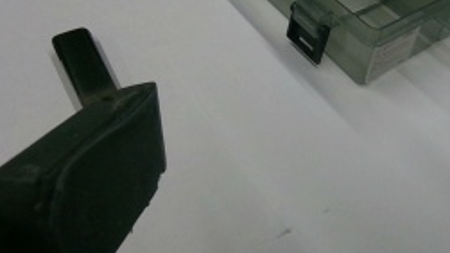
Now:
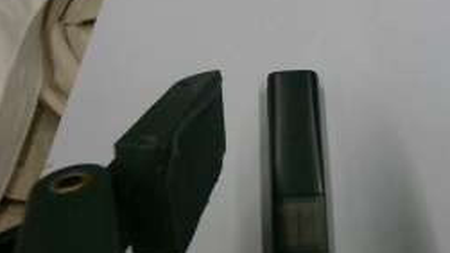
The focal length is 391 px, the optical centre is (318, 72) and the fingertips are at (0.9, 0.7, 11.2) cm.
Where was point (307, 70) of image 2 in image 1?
[80, 29]
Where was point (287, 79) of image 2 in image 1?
[68, 39]
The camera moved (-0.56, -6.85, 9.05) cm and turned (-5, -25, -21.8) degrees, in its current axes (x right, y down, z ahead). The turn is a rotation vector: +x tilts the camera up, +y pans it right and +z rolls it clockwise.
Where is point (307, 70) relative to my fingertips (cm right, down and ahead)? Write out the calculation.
Same point in image 1: (80, 29)
Lens distortion: small
With the camera's turn undone = (80, 29) rotated by (5, 25, 21.8) degrees = (303, -44)
Shift in y = -44 - 70 = -114 px
Pixels from centre = -44 - 72 = -116 px
Depth = (focal length * move down - pixels from centre * move ahead) / shift = (391 * (-6.85) - (-116) * 9.05) / (-114) = (-2678.35 - (-1049.8)) / (-114) = -1628.55 / (-114) = 14.3 cm
Right of the camera = (x - centre x) * depth / focal length = (307 - 318) * 14.3 / 391 = -0.4 cm
Down from the camera = (y - centre y) * depth / focal length = (70 - 72) * 14.3 / 391 = -0.1 cm
Offset = (right, down, depth) - fingertips = (-0.4, -0.1, 14.3) - (0.9, 0.7, 11.2) = (-1.3, -0.8, 3.1) cm
Would the fingertips close on that exact spot? no
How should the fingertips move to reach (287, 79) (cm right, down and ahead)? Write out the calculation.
Same point in image 1: (68, 39)
Lens distortion: small
With the camera's turn undone = (68, 39) rotated by (5, 25, 21.8) degrees = (291, -38)
Shift in y = -38 - 79 = -117 px
Pixels from centre = -38 - 72 = -110 px
Depth = (focal length * move down - pixels from centre * move ahead) / shift = (391 * (-6.85) - (-110) * 9.05) / (-117) = (-2678.35 - (-995.5)) / (-117) = -1682.85 / (-117) = 14.4 cm
Right of the camera = (x - centre x) * depth / focal length = (287 - 318) * 14.4 / 391 = -1.1 cm
Down from the camera = (y - centre y) * depth / focal length = (79 - 72) * 14.4 / 391 = 0.3 cm
Offset = (right, down, depth) - fingertips = (-1.1, 0.3, 14.4) - (0.9, 0.7, 11.2) = (-2.0, -0.4, 3.2) cm
Would the fingertips close on that exact spot? no
